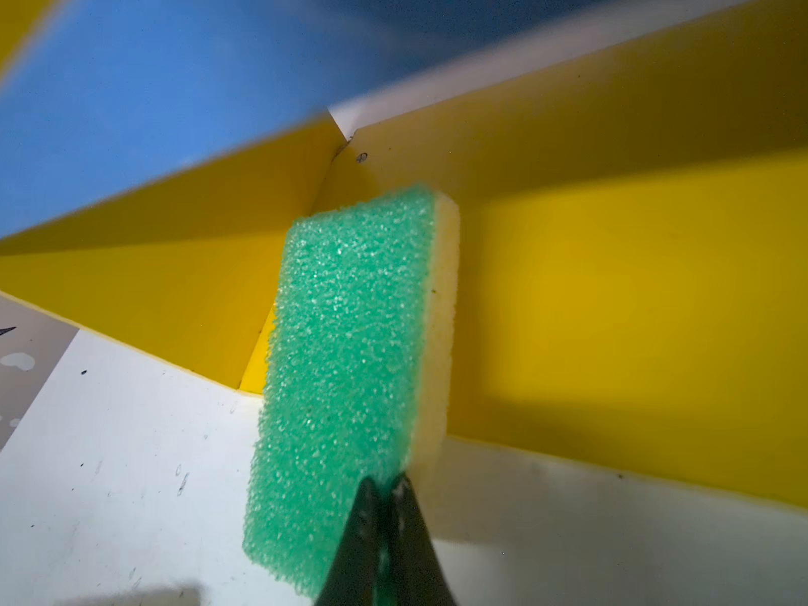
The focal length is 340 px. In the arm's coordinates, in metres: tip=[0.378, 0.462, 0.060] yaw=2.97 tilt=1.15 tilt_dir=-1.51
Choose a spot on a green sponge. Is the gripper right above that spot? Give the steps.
Green sponge: pixel (348, 377)
Going straight down, the gripper lands at: (381, 492)
Gap right in the picture ≈ -0.008 m
Gap up in the picture ≈ 0.031 m
Picture right, in the arm's axes = (cos(yaw), sin(yaw)) = (cos(2.97), sin(2.97)) = (-0.985, 0.171)
Picture up, in the arm's axes = (-sin(yaw), cos(yaw)) = (-0.171, -0.985)
Move = gap right × picture right + gap up × picture up = -0.008 × (-0.985, 0.171) + 0.031 × (-0.171, -0.985) = (0.003, -0.032) m
Target = tip + move = (0.378, 0.462) + (0.003, -0.032) = (0.381, 0.430) m
Distance to move = √(0.003² + (-0.032)²) = 0.032 m
Lined up (within 0.02 m)? 0.032 ≥ 0.02, so no
